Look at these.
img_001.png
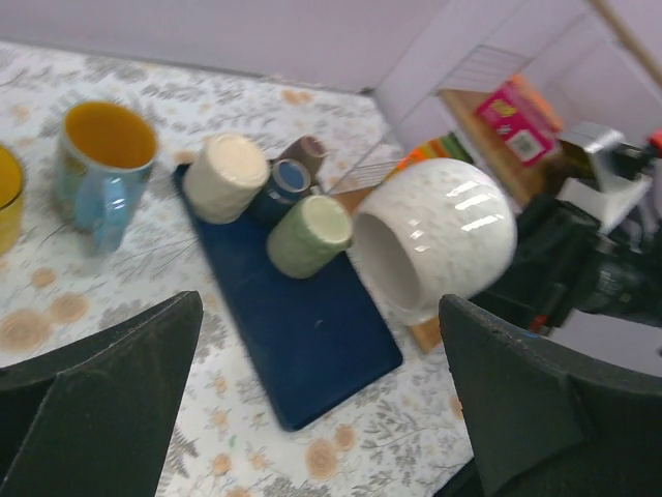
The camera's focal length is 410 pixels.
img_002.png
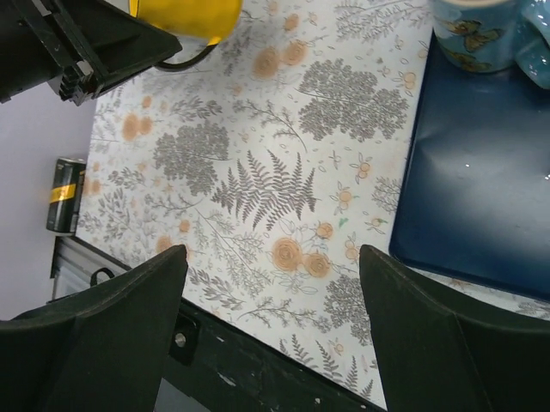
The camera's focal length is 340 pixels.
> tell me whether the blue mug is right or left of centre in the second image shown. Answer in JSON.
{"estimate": "right"}
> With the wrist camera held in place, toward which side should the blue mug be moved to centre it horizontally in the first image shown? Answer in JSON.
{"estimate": "right"}
